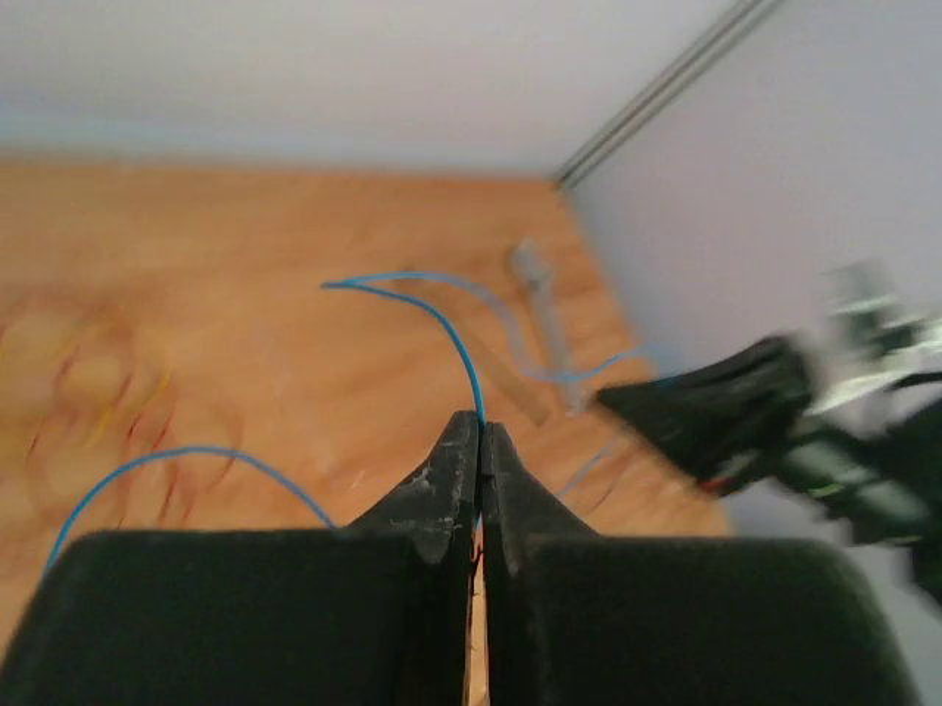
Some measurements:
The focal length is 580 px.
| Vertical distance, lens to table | 0.486 meters |
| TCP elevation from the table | 0.372 meters |
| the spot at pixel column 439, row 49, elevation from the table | 0.162 meters |
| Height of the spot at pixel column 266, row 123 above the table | 0.031 meters |
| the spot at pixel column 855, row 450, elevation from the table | 0.355 meters |
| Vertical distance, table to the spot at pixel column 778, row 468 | 0.319 meters |
